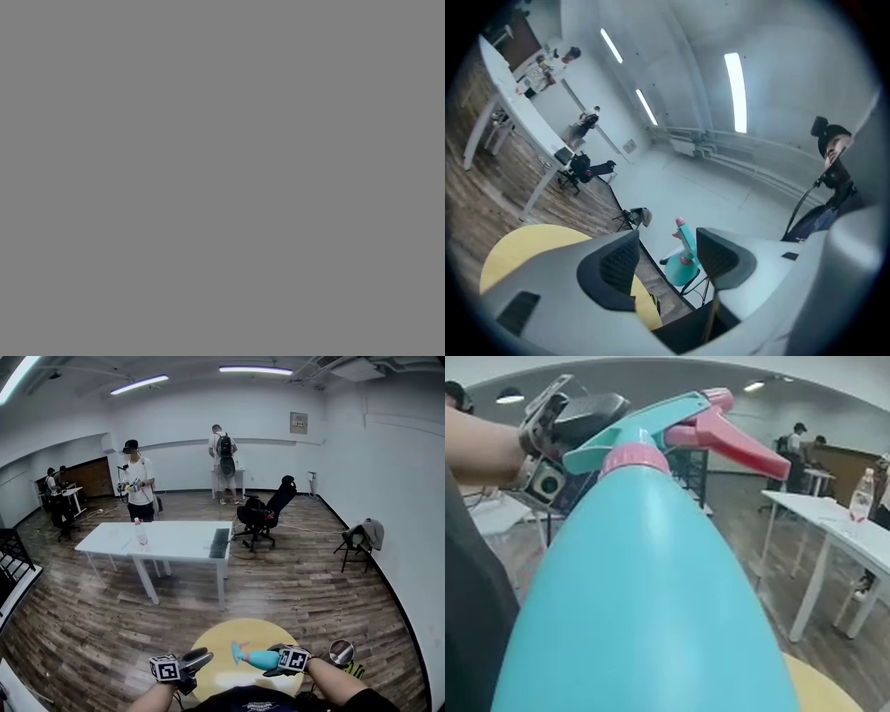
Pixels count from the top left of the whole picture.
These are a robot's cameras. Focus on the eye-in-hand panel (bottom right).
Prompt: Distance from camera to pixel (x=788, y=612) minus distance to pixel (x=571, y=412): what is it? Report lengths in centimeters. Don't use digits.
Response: One hundred seventy-two centimetres

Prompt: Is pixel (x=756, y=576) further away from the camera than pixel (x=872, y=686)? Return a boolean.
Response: True

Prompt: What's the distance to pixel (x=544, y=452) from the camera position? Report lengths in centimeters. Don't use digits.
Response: Twenty-nine centimetres

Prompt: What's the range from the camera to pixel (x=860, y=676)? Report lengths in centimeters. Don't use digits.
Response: One hundred thirty centimetres

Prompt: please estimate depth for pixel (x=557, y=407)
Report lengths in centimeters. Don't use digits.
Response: Twenty-eight centimetres

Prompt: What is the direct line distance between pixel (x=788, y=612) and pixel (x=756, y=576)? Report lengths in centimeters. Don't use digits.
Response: Sixty-two centimetres

